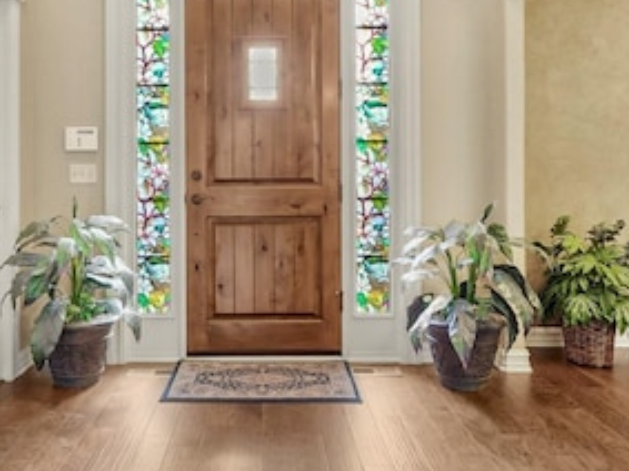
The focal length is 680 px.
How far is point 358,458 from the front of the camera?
8.51 ft

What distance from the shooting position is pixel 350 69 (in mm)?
3795

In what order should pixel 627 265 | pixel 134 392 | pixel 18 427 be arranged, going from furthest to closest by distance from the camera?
pixel 627 265 → pixel 134 392 → pixel 18 427

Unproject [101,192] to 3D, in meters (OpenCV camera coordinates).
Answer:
(-1.20, -0.25, 3.72)

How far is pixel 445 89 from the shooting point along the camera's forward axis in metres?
3.85

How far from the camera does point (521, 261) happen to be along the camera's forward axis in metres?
3.74

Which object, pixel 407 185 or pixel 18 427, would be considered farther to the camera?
pixel 407 185

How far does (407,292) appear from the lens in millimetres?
3882

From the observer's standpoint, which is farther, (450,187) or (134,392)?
(450,187)

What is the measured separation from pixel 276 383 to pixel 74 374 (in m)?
0.99

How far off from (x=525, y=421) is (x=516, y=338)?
29.4 inches

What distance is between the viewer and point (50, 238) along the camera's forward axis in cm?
327

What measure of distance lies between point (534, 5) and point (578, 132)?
808 millimetres

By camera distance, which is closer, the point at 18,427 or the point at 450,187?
the point at 18,427

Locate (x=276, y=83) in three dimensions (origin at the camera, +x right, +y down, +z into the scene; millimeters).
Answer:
(-219, -864, 3778)

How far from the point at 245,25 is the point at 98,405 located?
2.13 metres

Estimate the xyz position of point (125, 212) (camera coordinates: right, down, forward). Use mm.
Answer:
(-1057, -136, 3729)

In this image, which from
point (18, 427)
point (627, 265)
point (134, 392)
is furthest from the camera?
point (627, 265)

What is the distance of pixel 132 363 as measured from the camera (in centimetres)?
378

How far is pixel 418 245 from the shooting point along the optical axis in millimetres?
3579

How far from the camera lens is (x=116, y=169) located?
370 cm

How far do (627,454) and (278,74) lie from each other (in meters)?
2.44

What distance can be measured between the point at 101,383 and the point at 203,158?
4.25 ft
